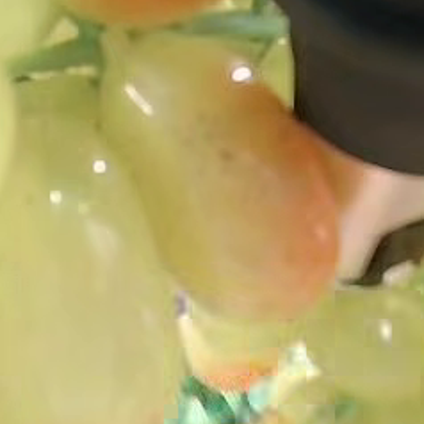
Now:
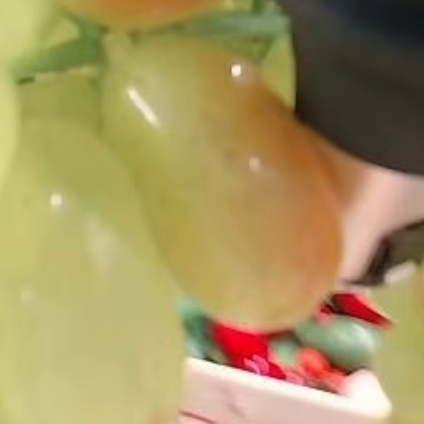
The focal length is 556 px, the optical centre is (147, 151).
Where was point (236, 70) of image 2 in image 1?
moved
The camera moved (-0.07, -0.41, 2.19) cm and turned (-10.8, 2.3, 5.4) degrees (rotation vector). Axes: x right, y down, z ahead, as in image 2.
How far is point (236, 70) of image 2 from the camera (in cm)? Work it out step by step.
Same point in image 1: it moved, so can't triangulate
Depth by eye: about 8.1 cm
